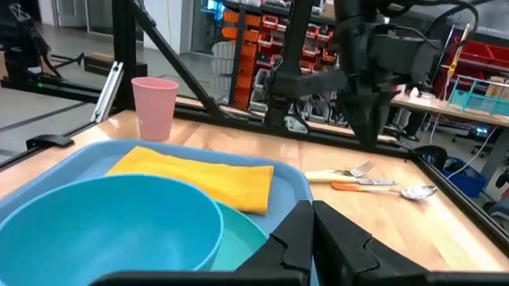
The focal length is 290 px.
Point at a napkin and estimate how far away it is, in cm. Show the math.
Position in the image: (237, 186)
Edge pixels: (115, 165), (270, 190)
Span in the image = sqrt((270 - 115)^2 + (190 - 165)^2) = 157 px
True span: about 22.8 cm
Depth = focal length * true span / span in the image = 290 * 22.8 / 157 = 42.1 cm
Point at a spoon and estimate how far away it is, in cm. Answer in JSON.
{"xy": [419, 192], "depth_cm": 54.8}
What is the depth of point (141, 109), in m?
0.54
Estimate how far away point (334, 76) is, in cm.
34.3
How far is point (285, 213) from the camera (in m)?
0.42
